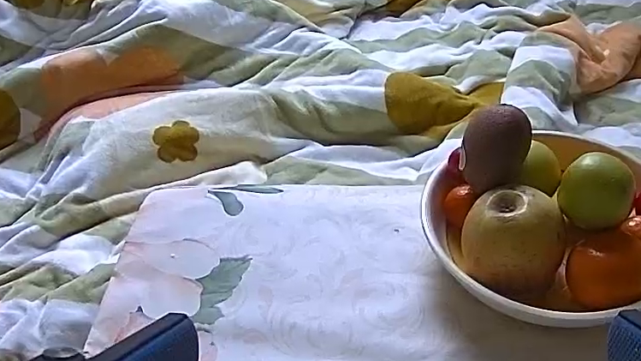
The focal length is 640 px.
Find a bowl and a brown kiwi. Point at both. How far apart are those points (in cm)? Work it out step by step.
Bowl: pixel (442, 237), depth: about 43.1 cm
Brown kiwi: pixel (498, 133), depth: about 41.9 cm
Gap in the image plane: about 7.9 cm
Depth gap = 43.1 - 41.9 = 1.2 cm
Distance = sqrt(gap in the image plane^2 + depth gap^2) = sqrt(7.9^2 + 1.2^2) = 8.0 cm
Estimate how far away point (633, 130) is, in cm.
90.4
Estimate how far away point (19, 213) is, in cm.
75.3
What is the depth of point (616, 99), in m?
0.964
